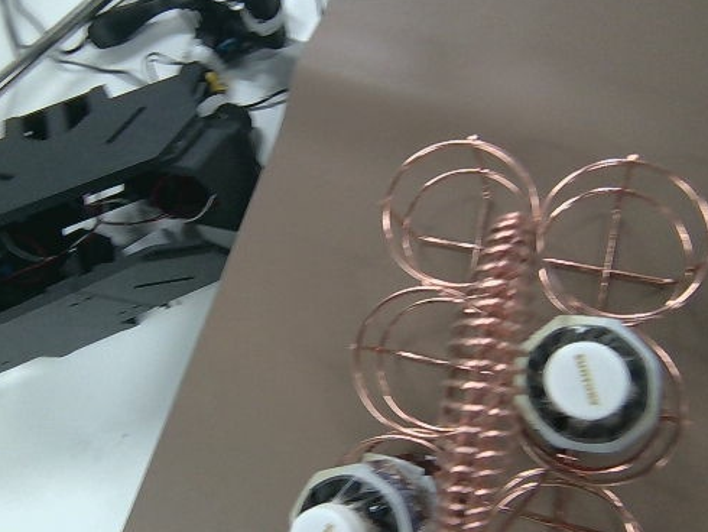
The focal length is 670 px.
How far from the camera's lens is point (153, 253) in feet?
1.720

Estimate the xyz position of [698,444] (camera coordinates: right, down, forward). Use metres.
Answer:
(0.224, 0.116, 0.443)

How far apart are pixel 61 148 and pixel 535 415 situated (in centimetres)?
43.0

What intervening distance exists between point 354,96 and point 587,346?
0.960 feet

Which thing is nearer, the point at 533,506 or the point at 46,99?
the point at 533,506

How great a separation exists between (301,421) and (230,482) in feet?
0.238

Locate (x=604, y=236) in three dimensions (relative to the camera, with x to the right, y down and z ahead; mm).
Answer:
(173, -20, 477)

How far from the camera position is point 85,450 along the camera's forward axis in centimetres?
63.4

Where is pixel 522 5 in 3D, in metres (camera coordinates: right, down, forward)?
(0.125, -0.193, 0.515)

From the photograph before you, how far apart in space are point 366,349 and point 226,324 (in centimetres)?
11.4

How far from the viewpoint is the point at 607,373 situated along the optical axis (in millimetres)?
314

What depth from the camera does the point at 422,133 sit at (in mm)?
515

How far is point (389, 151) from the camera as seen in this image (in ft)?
1.702

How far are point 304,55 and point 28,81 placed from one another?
1.196 feet

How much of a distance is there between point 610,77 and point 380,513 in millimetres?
351

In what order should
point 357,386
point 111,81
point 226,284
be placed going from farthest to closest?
point 111,81 → point 226,284 → point 357,386

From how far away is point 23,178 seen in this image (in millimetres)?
531

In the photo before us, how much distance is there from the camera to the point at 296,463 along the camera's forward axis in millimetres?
494

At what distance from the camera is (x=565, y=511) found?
1.486 ft

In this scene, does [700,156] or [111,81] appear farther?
[111,81]

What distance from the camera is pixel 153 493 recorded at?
1.683 ft

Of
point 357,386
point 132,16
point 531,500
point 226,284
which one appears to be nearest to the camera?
point 531,500
